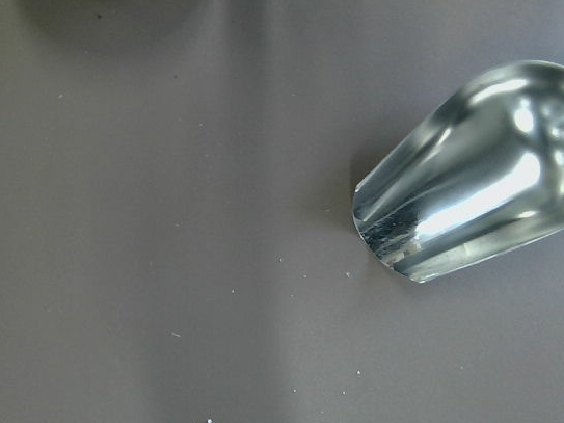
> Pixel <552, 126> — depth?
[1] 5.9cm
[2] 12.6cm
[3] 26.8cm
3
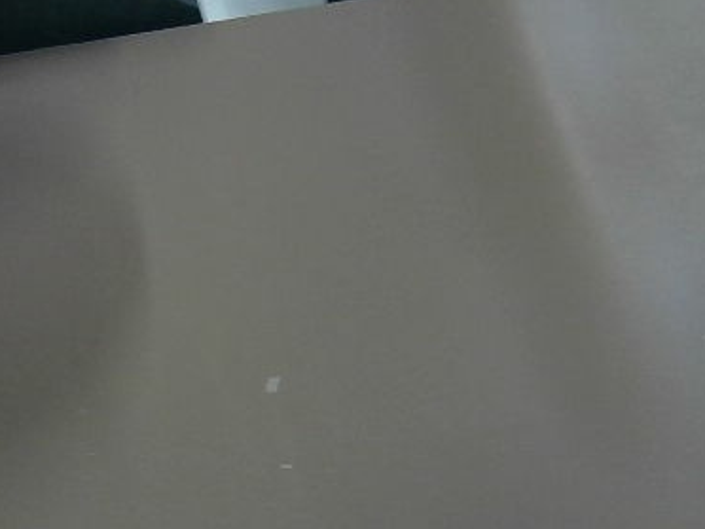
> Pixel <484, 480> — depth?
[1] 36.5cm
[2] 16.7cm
1
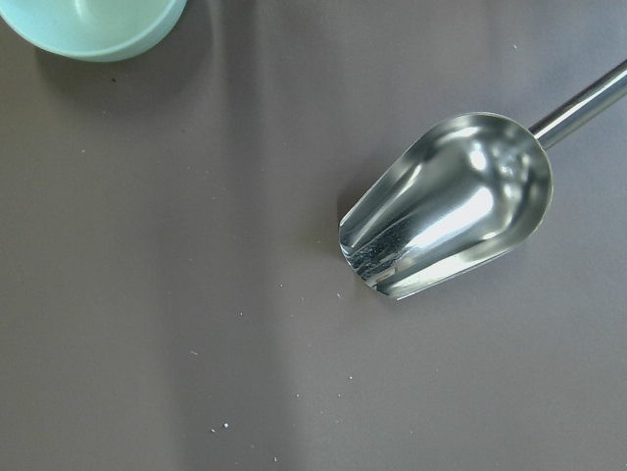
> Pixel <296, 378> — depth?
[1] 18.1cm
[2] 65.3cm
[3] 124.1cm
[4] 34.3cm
4
